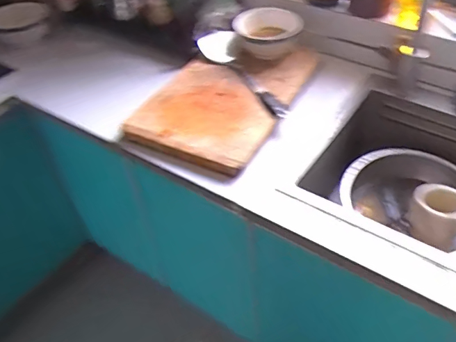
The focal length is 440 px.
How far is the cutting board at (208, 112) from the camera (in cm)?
98.7
